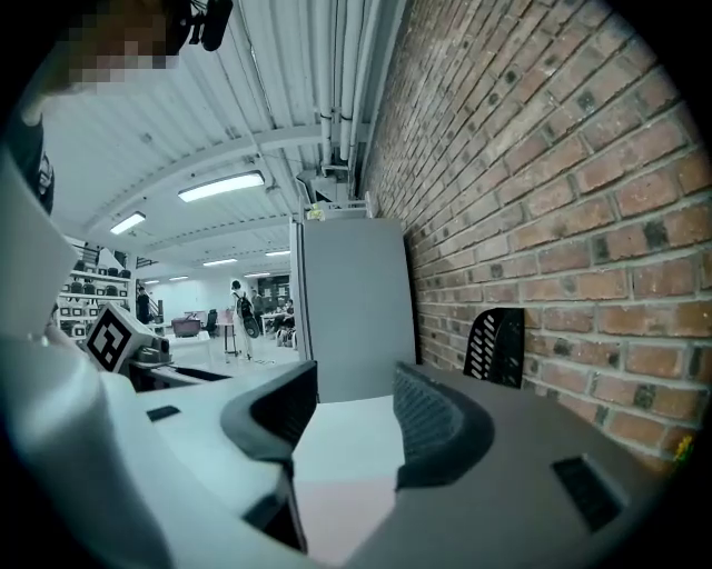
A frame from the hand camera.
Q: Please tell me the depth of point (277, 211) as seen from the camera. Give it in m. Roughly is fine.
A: Approx. 2.97 meters
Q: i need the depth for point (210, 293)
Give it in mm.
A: Approx. 3459 millimeters
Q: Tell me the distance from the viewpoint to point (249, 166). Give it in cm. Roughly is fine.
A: Approx. 165 centimeters
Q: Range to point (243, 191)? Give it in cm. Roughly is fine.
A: Approx. 220 centimeters
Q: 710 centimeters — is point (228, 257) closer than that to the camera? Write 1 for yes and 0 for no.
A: 1
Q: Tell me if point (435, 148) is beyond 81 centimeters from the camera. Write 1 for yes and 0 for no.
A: 0
